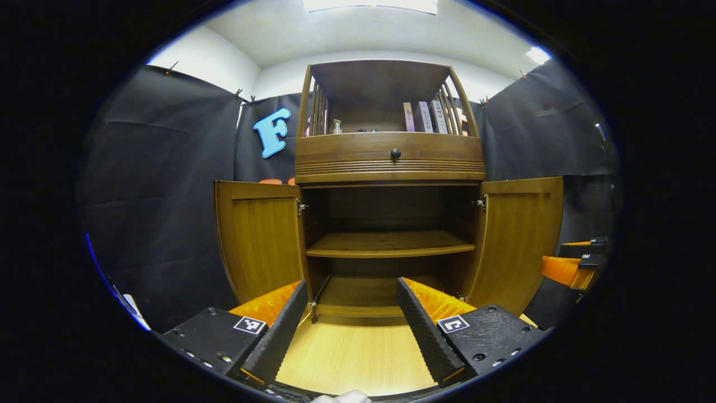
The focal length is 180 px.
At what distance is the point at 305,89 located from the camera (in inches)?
18.38

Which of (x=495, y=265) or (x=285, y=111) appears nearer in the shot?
(x=495, y=265)

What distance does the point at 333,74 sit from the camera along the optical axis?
0.516m

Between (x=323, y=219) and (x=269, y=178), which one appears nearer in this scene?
(x=323, y=219)

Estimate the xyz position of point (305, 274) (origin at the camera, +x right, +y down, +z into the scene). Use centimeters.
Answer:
(-14.4, 23.4, 47.5)

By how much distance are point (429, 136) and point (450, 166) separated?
0.108 meters

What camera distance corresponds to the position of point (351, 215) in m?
0.801

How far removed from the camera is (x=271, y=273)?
1.028 ft

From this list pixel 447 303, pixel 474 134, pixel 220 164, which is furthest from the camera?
pixel 220 164

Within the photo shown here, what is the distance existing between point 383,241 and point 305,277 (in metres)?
0.285

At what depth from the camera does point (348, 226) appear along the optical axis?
803mm

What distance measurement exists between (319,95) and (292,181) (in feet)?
1.705

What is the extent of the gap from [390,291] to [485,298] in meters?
0.416

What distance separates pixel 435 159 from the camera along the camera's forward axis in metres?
0.422

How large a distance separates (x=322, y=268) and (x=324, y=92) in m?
0.858

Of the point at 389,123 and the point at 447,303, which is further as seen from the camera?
the point at 389,123

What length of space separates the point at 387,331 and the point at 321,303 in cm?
27.8

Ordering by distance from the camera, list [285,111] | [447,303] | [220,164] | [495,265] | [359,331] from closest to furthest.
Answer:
1. [447,303]
2. [495,265]
3. [359,331]
4. [220,164]
5. [285,111]

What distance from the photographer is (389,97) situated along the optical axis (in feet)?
2.269

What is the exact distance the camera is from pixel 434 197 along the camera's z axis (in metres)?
0.774

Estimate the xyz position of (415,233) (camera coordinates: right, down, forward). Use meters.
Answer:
(0.240, 0.130, 0.673)

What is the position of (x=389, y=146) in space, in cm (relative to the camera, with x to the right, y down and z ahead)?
(9.0, -16.8, 43.5)

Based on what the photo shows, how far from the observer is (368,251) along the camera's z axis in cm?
48.7
